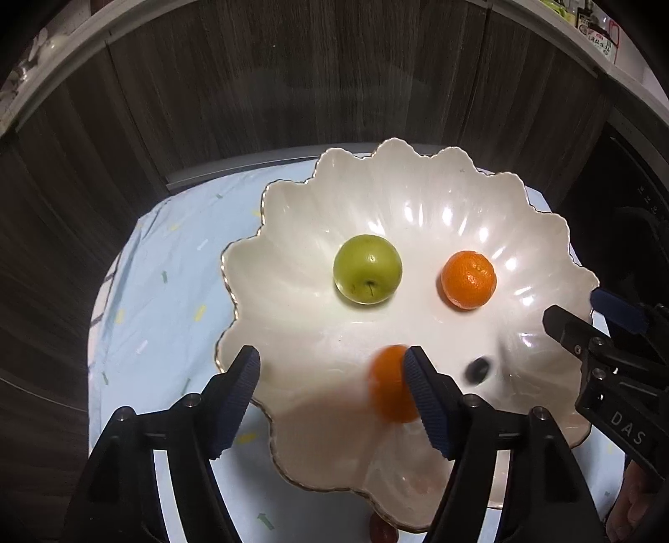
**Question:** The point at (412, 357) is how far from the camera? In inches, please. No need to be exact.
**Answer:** ~4 in

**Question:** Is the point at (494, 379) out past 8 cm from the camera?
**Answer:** yes

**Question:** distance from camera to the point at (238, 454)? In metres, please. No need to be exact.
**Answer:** ~0.14 m

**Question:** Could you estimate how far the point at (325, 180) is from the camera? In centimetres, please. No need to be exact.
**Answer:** ~20 cm

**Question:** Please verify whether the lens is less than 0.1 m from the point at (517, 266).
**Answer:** no

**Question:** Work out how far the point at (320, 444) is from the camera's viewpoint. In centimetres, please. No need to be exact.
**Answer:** ~12 cm

